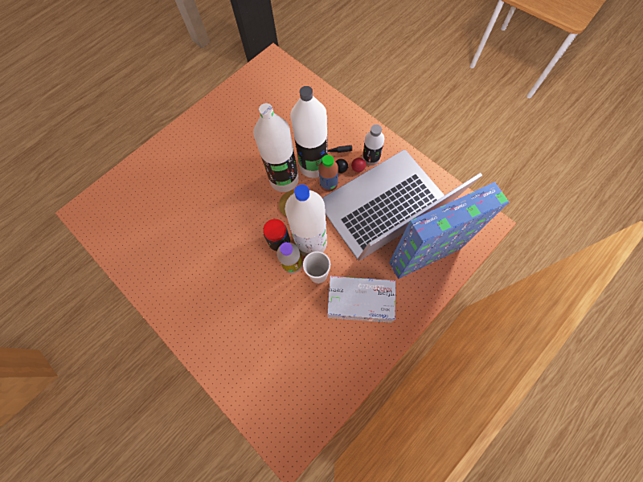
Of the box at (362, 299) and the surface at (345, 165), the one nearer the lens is the box at (362, 299).
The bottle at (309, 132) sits 0.886 m from the camera.
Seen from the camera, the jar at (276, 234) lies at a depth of 0.936 m.
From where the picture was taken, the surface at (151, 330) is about 1.764 m away.
